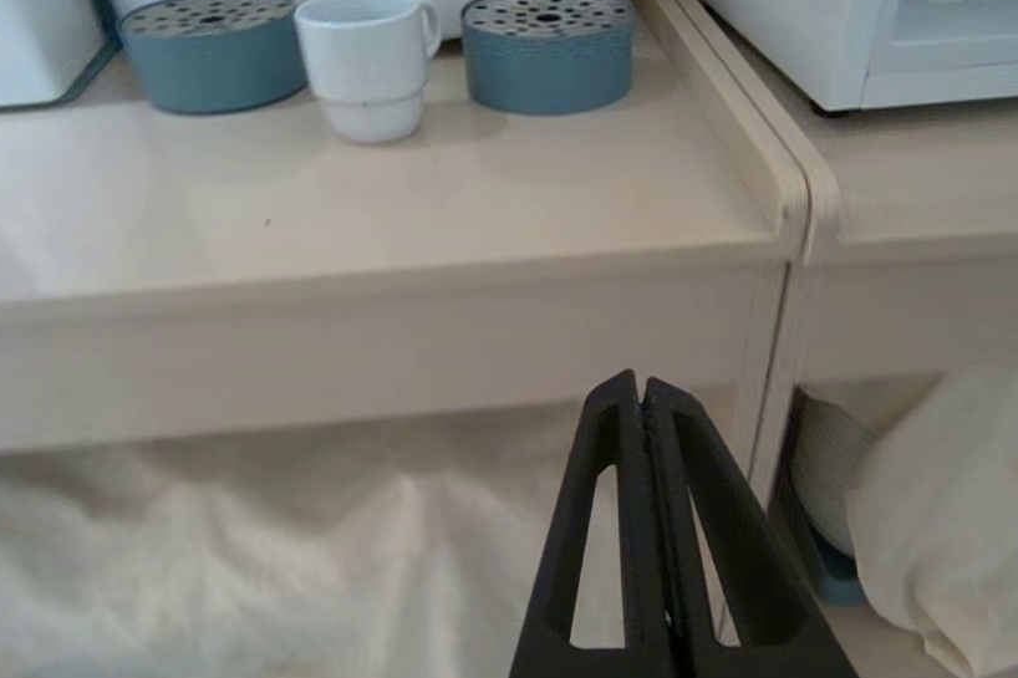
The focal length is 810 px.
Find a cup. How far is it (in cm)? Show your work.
Position in the image: (368, 56)
Opposite edges: (308, 75), (431, 56)
Size in the image = sqrt((431 - 308)^2 + (75 - 56)^2) = 124 px
Actual size: about 7.5 cm
Depth = focal length * actual size / size in the image = 810 * 7.5 / 124 = 49.0 cm
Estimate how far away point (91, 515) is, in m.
0.692
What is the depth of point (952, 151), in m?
0.492
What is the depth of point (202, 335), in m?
0.419
